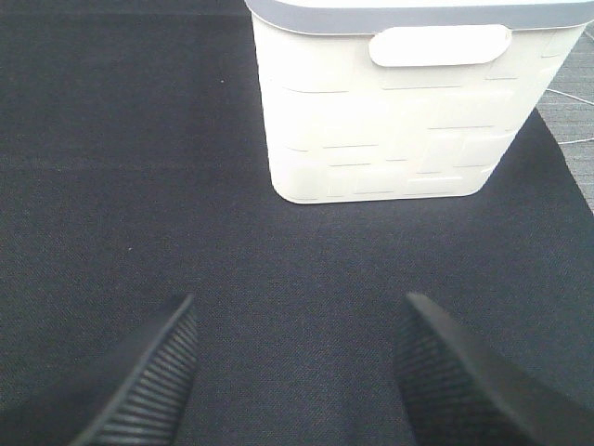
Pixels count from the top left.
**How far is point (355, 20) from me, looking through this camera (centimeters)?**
Estimated at 26.9cm.

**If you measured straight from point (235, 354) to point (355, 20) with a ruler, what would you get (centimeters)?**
Best guess: 25.2cm.

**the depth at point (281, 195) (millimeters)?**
Point (281, 195) sits about 449mm away.

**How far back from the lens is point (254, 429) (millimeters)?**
It's 328mm away.

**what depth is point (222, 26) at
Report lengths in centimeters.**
Close to 64.0cm.

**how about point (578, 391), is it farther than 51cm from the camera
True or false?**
false

